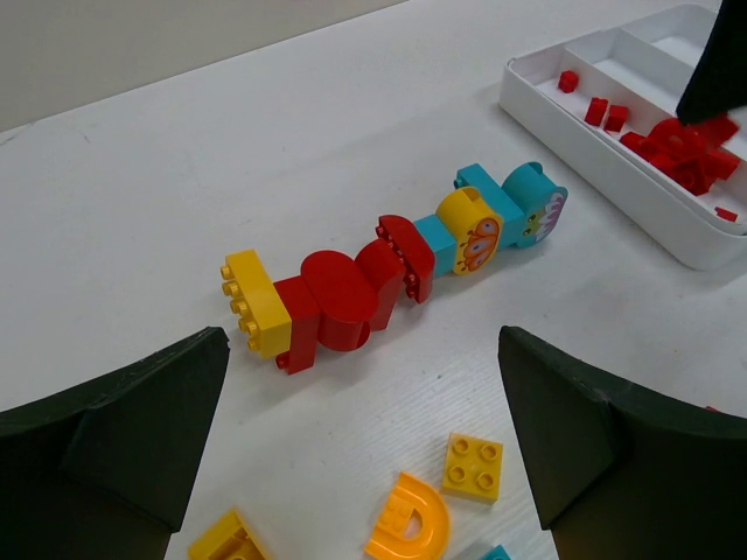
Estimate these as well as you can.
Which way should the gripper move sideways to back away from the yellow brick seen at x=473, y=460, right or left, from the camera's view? Left
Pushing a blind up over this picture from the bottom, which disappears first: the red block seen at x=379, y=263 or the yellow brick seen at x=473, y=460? The yellow brick
